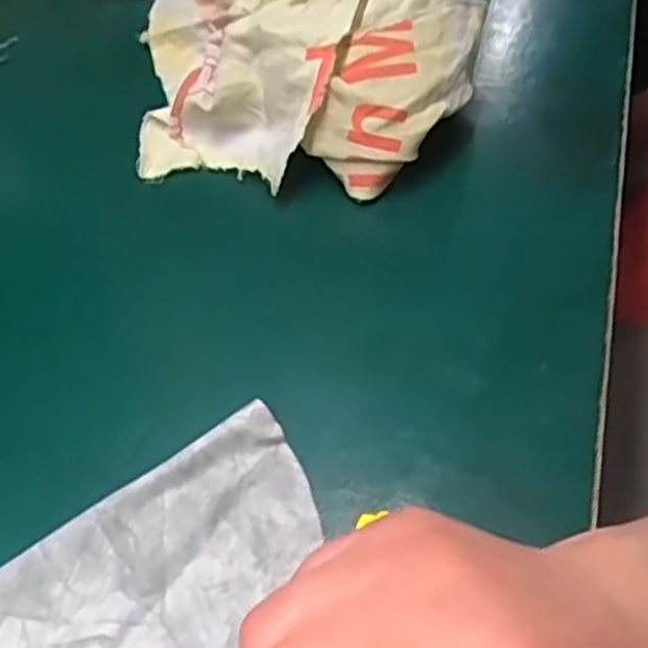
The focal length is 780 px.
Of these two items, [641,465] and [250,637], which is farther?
[641,465]

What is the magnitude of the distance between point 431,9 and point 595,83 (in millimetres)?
123

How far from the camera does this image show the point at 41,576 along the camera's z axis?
0.26 m

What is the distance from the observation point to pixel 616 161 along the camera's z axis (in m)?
0.39

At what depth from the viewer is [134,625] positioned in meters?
0.25

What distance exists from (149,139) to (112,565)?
9.36 inches

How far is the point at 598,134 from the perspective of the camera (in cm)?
41.2

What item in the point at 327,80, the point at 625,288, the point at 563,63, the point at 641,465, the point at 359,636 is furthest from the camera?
the point at 641,465

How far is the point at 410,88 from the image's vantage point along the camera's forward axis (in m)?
0.36

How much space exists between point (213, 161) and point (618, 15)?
0.911 ft

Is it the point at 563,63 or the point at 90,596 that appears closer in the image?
the point at 90,596

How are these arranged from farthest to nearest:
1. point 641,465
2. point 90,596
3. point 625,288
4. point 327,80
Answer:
point 641,465, point 625,288, point 327,80, point 90,596

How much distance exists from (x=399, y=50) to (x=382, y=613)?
0.28 m

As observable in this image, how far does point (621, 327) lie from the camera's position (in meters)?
1.27

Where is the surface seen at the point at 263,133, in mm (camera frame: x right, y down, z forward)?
(-31, -96, 393)

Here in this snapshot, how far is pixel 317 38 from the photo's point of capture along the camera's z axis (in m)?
0.36

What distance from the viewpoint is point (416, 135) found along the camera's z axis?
14.22 inches

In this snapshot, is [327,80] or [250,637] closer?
[250,637]

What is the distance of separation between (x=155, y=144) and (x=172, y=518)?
0.737ft

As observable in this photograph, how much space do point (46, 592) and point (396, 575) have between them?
0.14 meters

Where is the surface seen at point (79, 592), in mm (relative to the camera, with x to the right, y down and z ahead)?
(-82, 89, 257)

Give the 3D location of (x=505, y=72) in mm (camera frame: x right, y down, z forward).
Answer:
(101, -141, 443)

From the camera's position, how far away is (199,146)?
40.7 cm
